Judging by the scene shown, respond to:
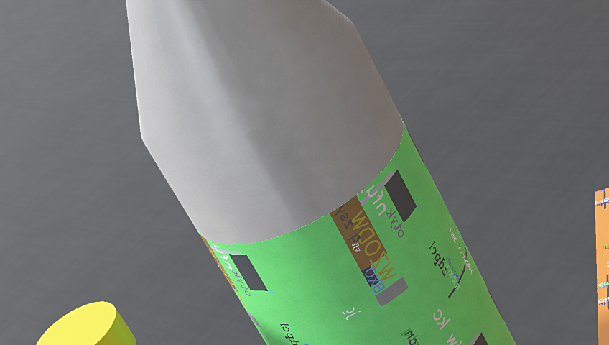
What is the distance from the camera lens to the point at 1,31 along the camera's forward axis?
4.464ft

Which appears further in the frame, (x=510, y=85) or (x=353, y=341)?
(x=510, y=85)

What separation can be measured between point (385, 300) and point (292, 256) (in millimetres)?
34

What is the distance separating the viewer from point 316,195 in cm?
40.3

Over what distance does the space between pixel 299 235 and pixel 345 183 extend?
2.1cm

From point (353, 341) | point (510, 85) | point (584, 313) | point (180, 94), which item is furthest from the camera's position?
point (510, 85)

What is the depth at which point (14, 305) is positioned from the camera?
0.817m

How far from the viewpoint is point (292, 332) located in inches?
16.97

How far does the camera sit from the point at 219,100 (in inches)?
15.41

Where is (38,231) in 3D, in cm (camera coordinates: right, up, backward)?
(-17.7, -3.9, -89.5)

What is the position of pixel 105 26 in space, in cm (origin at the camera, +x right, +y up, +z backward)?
(-17.9, 13.1, -121.1)

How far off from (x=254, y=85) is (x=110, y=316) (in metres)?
0.092

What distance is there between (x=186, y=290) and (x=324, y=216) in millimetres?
338

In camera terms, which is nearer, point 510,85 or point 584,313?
point 584,313

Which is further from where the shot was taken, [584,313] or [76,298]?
[76,298]

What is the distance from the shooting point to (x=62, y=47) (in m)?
1.218

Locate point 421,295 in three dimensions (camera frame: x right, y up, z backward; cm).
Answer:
(3.7, -3.9, -42.7)

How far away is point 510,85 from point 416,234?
0.350 m

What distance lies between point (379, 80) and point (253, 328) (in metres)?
0.272

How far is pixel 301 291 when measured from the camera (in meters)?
0.419

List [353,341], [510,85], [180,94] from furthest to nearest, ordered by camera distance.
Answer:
[510,85]
[353,341]
[180,94]

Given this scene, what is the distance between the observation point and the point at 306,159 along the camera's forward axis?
1.305 feet

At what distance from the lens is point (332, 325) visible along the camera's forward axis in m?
0.424
